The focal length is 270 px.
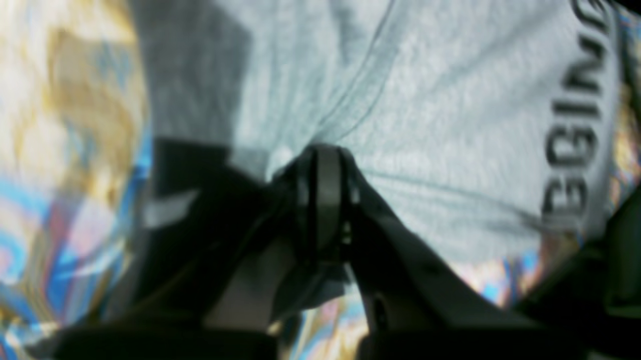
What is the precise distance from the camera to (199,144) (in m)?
0.10

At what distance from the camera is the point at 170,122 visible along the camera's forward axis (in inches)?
3.88

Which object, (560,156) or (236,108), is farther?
(560,156)

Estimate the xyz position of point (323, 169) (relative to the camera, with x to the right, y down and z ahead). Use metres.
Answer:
(-0.001, -0.005, 0.099)

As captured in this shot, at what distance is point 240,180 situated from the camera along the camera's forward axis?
0.368 ft

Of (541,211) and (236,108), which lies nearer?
(236,108)

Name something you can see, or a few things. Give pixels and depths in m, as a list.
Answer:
- shirt [450,125]: 0.152 m

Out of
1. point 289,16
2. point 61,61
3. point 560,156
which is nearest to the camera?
point 61,61

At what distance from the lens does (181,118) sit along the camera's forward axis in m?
0.10

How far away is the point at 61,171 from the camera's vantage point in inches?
3.44

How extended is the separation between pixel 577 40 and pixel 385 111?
0.15m

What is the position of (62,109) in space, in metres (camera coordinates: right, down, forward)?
(-0.084, -0.024, 0.086)

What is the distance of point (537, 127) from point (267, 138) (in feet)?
0.58

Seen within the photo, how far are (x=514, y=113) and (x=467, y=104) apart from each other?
0.04 metres

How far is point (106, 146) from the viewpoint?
0.300 ft

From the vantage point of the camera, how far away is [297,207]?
9.3cm

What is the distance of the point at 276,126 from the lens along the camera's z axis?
11.5cm

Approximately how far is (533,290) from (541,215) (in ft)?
0.20
